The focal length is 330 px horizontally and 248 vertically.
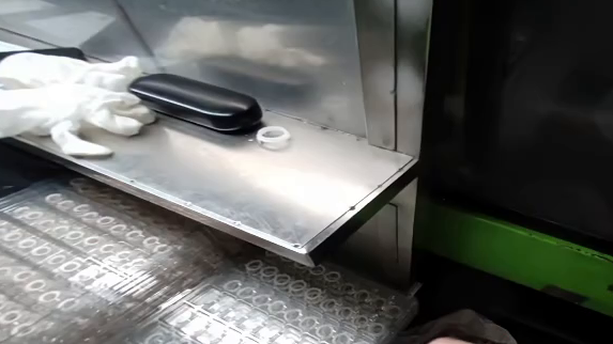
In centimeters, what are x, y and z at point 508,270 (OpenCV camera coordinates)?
(35.6, 22.3, 51.8)

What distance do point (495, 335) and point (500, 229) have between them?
0.463 m

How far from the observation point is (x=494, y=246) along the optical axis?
1.653 ft

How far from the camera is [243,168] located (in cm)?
32.7

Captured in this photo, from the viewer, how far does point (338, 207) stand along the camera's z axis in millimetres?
257

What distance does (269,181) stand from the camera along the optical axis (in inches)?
11.91

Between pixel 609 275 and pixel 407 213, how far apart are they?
1.242ft

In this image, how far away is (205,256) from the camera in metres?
0.654

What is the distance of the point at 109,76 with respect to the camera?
1.459 ft

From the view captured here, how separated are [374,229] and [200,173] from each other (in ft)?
0.706

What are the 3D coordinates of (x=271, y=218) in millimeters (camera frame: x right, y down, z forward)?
(-24, 43, 259)

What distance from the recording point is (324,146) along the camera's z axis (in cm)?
34.2

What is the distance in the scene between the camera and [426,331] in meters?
0.735

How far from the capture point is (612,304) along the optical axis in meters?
0.402

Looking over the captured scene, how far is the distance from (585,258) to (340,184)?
1.377 ft

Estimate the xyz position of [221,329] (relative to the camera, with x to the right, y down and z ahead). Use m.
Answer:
(-0.137, 0.315, 0.530)
